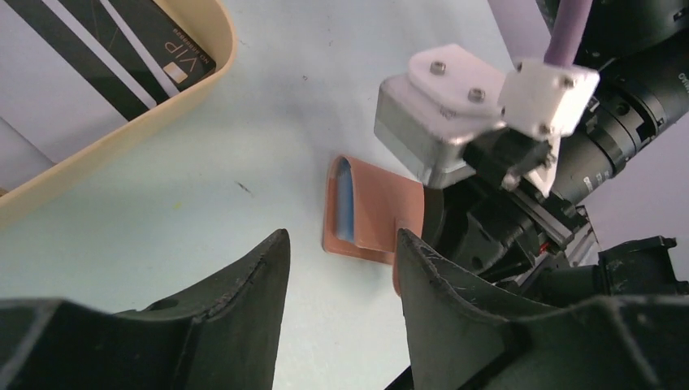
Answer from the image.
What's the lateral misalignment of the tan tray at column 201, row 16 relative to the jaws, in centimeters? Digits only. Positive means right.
-8.3
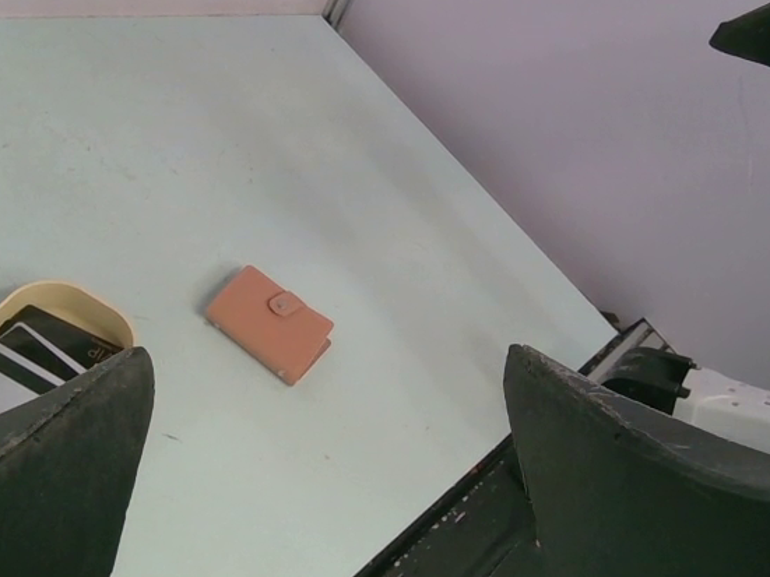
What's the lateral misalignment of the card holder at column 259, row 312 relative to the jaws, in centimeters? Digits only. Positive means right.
-6.8
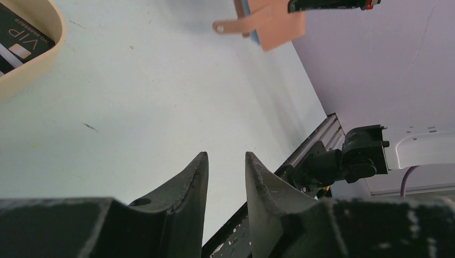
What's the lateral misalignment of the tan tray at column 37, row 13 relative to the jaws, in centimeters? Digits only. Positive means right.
-15.9
